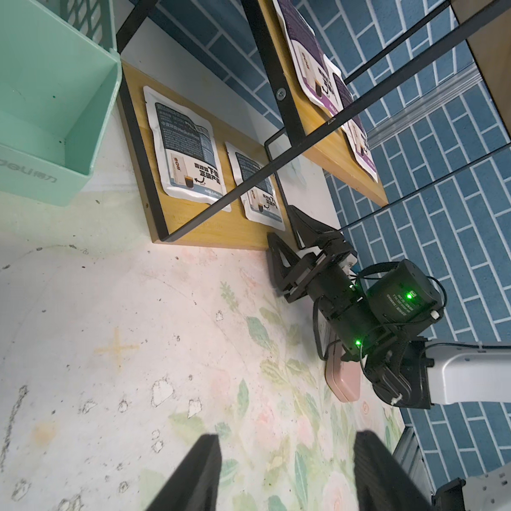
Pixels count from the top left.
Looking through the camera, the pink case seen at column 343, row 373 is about 45 centimeters away.
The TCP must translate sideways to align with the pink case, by 9 centimeters right.
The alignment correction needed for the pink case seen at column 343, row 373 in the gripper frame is 9 centimeters right and 25 centimeters down.
